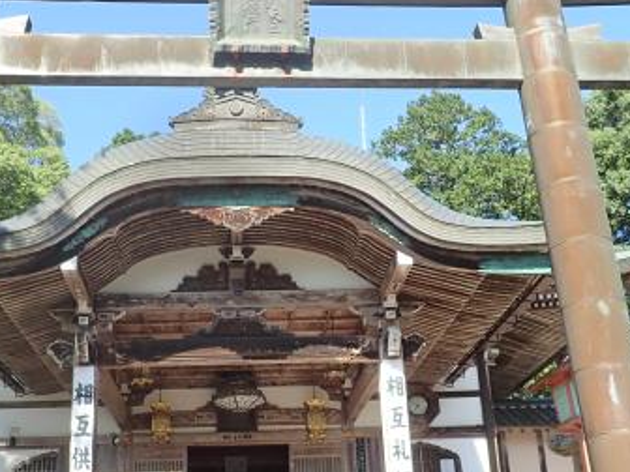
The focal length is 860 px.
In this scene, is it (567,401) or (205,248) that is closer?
(567,401)

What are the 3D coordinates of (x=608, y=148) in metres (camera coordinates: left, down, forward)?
(-8.16, -2.40, 24.56)

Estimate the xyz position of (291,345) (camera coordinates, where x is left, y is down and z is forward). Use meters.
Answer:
(0.36, 1.66, 12.91)

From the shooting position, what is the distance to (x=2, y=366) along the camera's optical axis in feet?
46.1

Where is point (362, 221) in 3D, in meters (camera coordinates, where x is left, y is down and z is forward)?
(-0.64, -0.18, 11.77)

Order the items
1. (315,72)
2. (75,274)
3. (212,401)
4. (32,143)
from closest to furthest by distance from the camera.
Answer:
(315,72) < (75,274) < (212,401) < (32,143)

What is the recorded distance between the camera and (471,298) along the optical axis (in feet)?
42.1

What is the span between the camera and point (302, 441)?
1576 cm

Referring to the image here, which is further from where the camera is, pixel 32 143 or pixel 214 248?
pixel 32 143

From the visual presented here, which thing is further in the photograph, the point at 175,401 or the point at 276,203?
the point at 175,401

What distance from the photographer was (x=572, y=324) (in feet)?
20.3

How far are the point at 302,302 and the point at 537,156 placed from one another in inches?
255

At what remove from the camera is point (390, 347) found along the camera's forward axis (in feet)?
40.6

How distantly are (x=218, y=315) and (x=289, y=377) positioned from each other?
3208 millimetres

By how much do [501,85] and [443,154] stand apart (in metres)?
22.1

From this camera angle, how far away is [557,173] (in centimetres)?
658

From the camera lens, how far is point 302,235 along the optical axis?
42.4 feet

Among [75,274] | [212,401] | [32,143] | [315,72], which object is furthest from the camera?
[32,143]

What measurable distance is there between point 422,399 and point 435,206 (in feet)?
17.3

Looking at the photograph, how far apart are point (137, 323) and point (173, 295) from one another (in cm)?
130

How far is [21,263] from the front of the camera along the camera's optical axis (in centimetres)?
1085

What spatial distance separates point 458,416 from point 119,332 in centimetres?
664

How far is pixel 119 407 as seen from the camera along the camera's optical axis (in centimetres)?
1496
